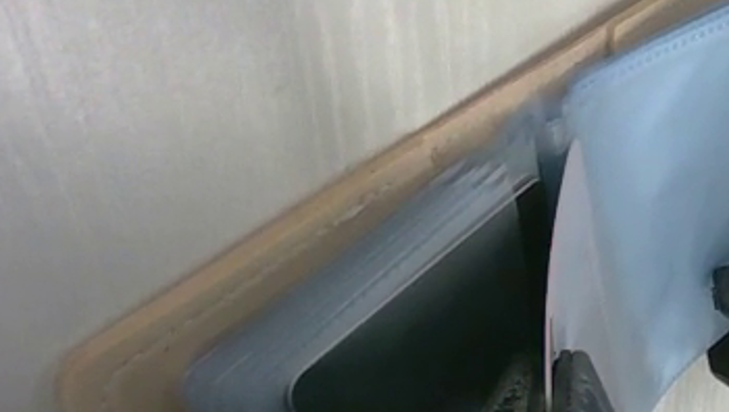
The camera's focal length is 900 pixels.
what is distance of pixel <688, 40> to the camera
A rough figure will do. 16 centimeters.
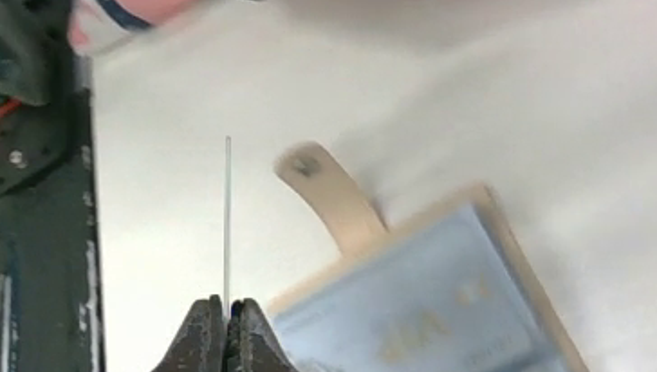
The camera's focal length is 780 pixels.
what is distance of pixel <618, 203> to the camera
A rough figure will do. 28 centimeters.
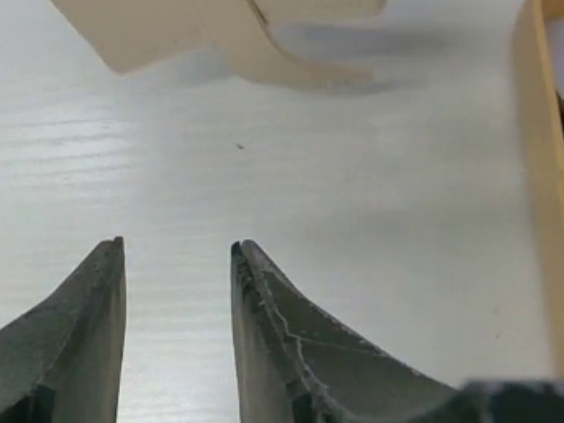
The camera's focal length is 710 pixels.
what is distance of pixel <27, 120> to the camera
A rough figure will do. 27 centimeters.
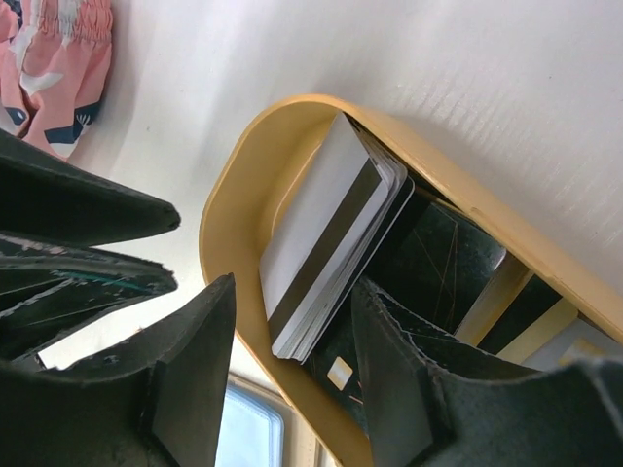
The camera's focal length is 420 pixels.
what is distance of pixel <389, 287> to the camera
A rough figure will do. 14 centimeters.
